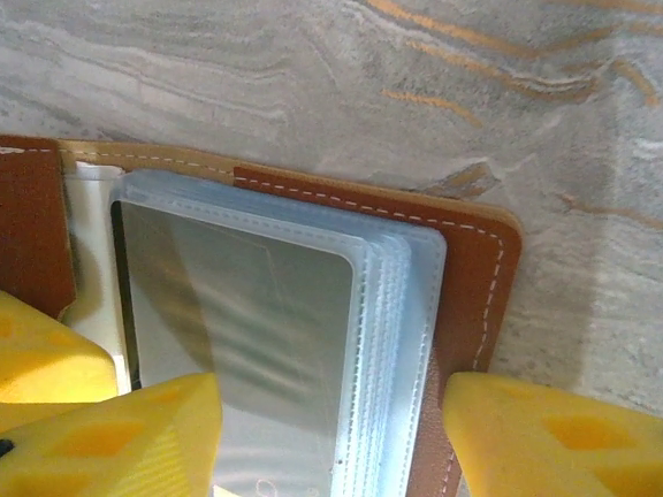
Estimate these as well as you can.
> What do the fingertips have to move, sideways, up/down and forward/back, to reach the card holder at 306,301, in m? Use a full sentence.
The end effector reaches the card holder at 306,301 with its fingertips after moving 0.006 m left, 0.023 m up and 0.000 m back.
